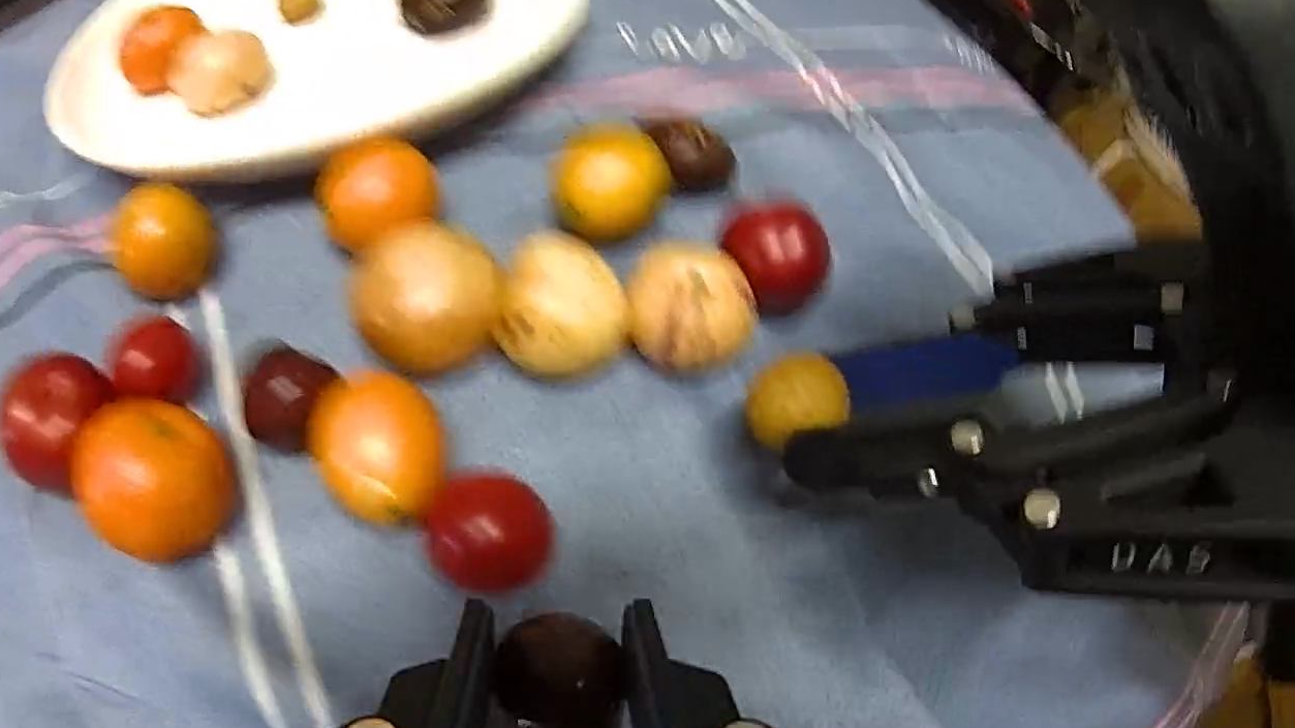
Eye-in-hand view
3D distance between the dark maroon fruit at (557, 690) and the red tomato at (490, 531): 46 mm
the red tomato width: 31 mm
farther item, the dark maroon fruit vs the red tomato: The red tomato
